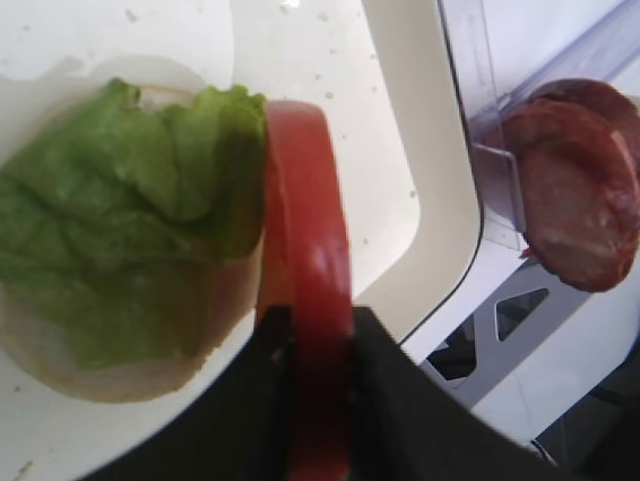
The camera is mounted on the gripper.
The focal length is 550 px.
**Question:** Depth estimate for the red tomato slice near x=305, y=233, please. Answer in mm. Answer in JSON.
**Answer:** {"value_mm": 100}

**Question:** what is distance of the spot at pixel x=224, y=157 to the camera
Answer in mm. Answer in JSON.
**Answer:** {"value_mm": 137}

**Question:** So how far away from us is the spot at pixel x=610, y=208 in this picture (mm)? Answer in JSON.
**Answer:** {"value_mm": 181}

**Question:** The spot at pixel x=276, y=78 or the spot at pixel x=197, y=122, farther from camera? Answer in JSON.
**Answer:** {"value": "spot at pixel x=276, y=78"}

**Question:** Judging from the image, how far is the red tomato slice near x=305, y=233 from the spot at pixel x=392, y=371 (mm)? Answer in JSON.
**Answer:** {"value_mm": 28}

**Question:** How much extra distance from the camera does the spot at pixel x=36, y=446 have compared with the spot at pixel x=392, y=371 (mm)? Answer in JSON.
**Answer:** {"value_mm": 75}

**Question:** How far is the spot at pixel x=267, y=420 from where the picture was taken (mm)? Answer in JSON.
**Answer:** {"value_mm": 76}

